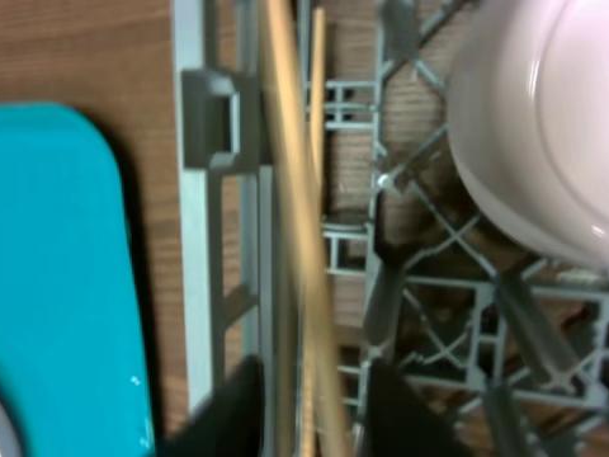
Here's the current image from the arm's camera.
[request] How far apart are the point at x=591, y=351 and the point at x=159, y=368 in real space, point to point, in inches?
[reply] The distance of the point at x=591, y=351 from the point at x=159, y=368 is about 9.6 in.
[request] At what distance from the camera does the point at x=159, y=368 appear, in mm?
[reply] Looking through the camera, the point at x=159, y=368 is about 270 mm away.
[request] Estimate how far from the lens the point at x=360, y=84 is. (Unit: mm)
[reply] The point at x=360, y=84 is at a depth of 187 mm.
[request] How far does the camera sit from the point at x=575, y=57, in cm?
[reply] The estimated depth of the point at x=575, y=57 from the camera is 9.6 cm.
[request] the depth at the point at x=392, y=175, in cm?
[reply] The point at x=392, y=175 sits 19.2 cm from the camera.
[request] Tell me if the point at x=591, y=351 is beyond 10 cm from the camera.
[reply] Yes
